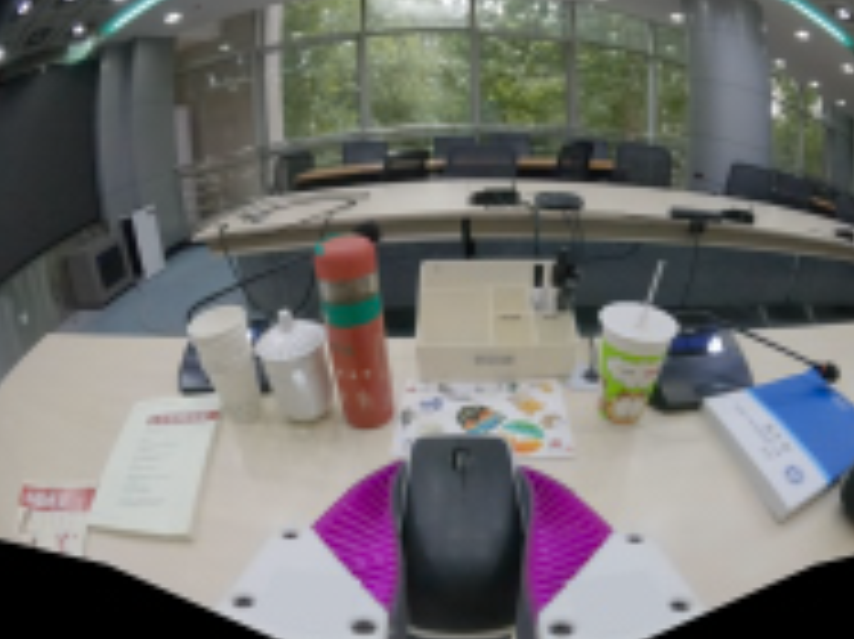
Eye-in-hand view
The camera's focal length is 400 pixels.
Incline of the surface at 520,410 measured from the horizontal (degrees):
2
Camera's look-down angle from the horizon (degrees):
27
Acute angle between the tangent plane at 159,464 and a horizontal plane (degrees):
1
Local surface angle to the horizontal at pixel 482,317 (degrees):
31
